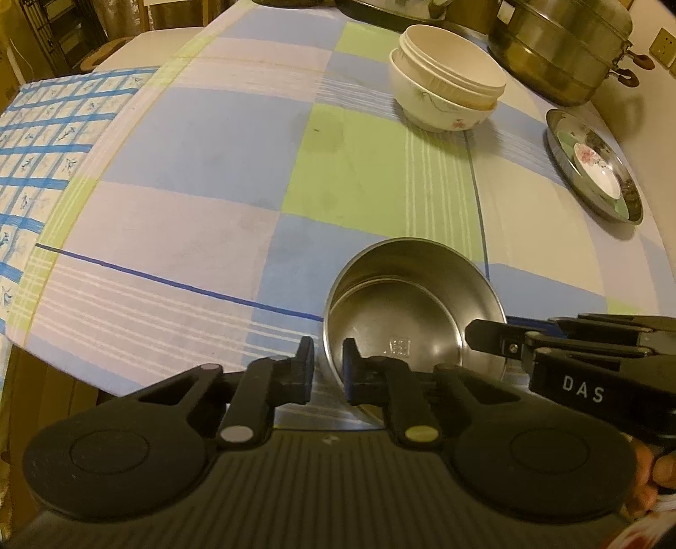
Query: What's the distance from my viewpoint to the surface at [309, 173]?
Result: Around 10.1 in.
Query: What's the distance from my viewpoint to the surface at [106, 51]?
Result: Around 46.0 in.
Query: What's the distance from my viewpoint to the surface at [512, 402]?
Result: Around 2.6 in.
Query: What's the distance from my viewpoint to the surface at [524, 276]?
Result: Around 9.6 in.
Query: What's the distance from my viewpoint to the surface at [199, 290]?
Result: Around 7.9 in.
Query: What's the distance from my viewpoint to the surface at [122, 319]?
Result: Around 7.1 in.
